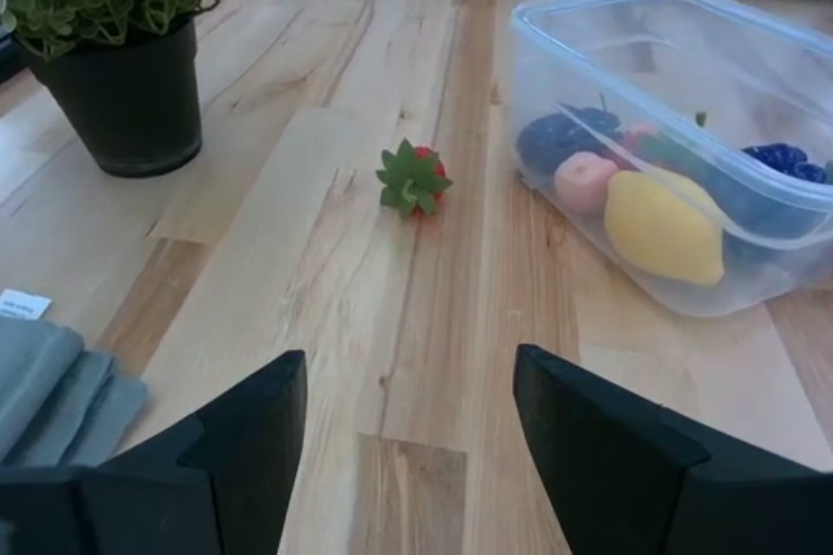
Question: Is 70 mm more than the distance from the fingertips to the red toy strawberry @ (412, 174)?
Answer: No

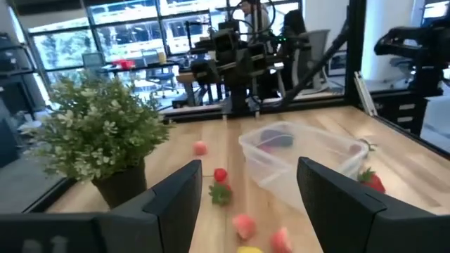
Question: Is 100 mm more than the distance from the fingertips to the strawberry @ (369, 179)?
Answer: No

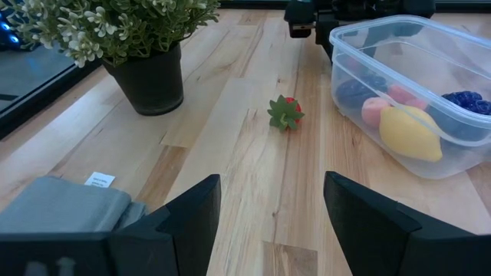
Question: Is 80 mm more than the distance from the fingertips to the red toy strawberry @ (285, 111)?
Answer: No

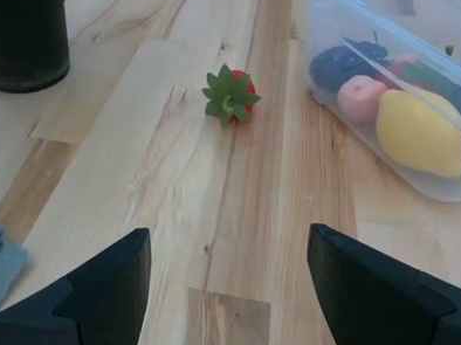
Question: Is 100 mm more than the distance from the fingertips to the red toy strawberry?
Answer: No

